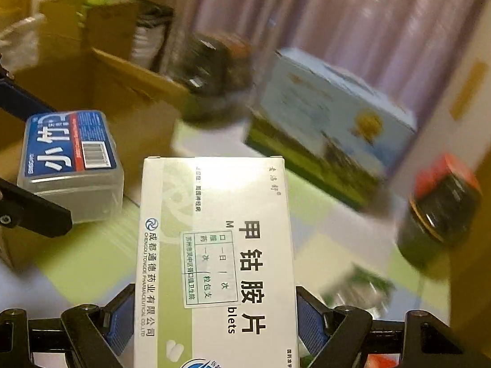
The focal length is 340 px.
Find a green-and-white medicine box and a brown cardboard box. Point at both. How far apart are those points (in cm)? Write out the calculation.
Green-and-white medicine box: pixel (215, 294), depth ≈ 12.2 cm
Brown cardboard box: pixel (94, 75), depth ≈ 55.4 cm
Difference in the image plane ≈ 36.4 cm
Depth difference = 55.4 − 12.2 = 43.2 cm
Straight-line distance = √(difference in the image plane² + depth difference²) = √(36.4² + 43.2²) = 56.5 cm
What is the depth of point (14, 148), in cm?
47.3
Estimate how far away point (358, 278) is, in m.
0.42
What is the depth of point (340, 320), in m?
0.10
